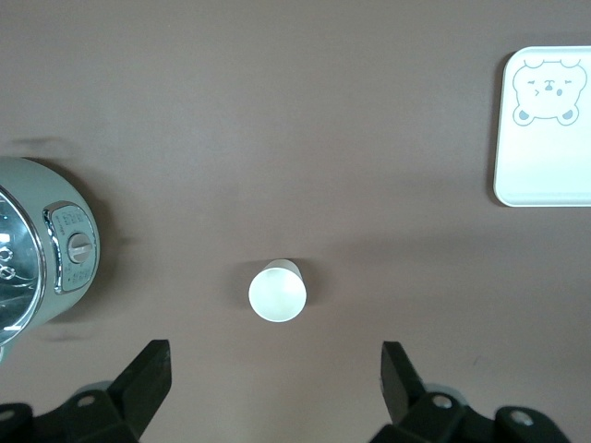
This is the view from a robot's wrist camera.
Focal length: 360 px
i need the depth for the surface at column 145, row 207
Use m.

about 0.545m

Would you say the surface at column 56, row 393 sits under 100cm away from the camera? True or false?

true

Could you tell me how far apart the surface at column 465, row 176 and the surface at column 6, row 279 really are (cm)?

about 66.4cm

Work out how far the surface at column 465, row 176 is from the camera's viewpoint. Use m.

about 0.529m

